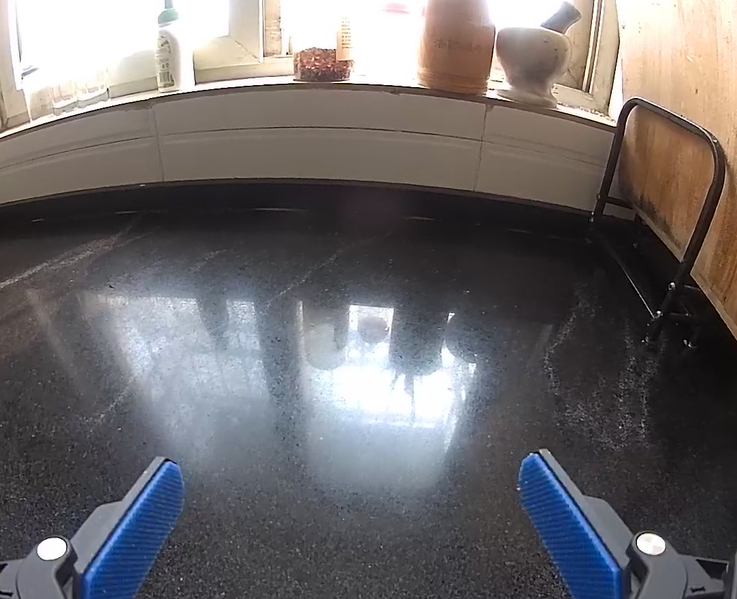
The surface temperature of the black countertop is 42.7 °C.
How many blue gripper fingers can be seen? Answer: There are two blue gripper fingers.
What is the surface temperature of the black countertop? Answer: 42.7 °C
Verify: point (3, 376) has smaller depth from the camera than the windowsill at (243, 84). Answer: Yes.
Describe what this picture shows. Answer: A gripper with its jaws open faces a bare, shiny black countertop, with a black rack on the right and kitchen items lined up by a bright window.
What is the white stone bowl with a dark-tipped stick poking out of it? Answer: A mortar and pestle
